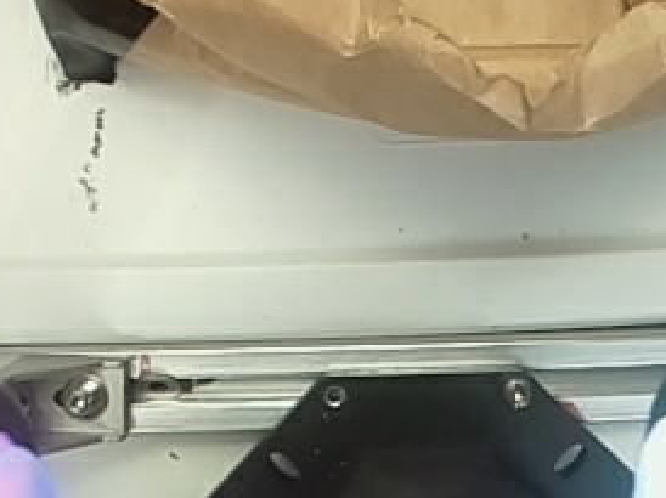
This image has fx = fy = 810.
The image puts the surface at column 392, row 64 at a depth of 0.156 meters.
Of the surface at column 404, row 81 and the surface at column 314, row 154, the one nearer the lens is the surface at column 404, row 81.
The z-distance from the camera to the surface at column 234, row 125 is 0.286 meters.
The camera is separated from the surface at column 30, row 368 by 0.289 meters.
